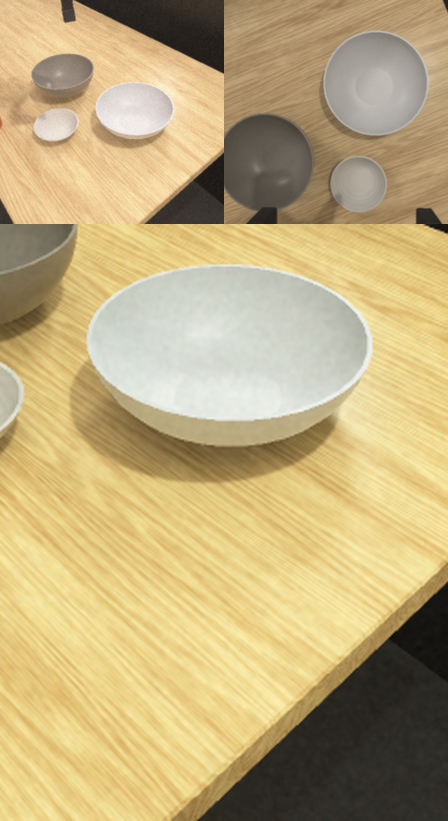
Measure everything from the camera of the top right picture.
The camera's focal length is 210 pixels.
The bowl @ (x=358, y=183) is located 11.7 in from the end effector's fingertips.
